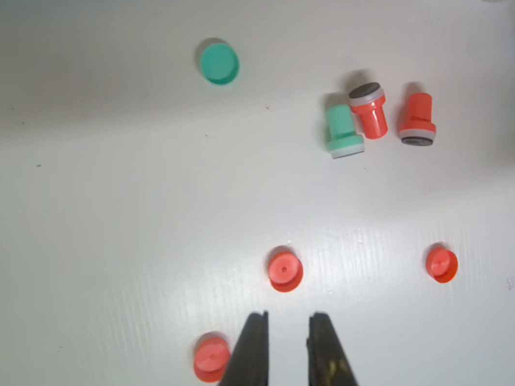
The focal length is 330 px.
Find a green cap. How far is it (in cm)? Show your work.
Pixel: (219, 62)
Edges: (219, 43), (219, 84)
Apparent span = 84 - 43 = 41 px
Actual span: about 2.6 cm
Distance = focal length * actual span / apparent span = 330 * 2.6 / 41 = 20.9 cm
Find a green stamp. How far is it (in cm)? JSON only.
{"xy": [343, 130], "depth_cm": 23.3}
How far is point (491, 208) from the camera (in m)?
0.290
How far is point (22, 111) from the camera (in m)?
0.198
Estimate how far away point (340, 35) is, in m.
0.246
